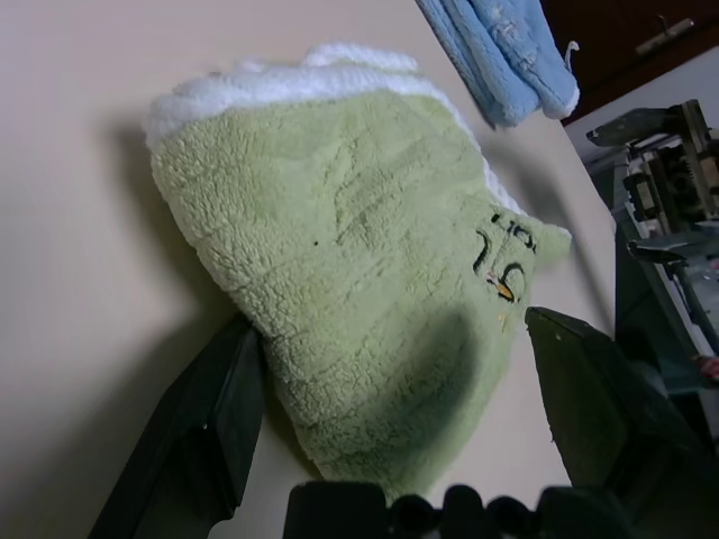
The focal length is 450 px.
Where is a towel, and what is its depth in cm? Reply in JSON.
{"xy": [281, 216], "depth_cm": 11.5}
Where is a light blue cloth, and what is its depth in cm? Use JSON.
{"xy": [498, 42], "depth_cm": 34.0}
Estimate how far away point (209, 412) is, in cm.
7.5
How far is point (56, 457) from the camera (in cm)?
8.9
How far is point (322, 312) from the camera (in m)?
0.12
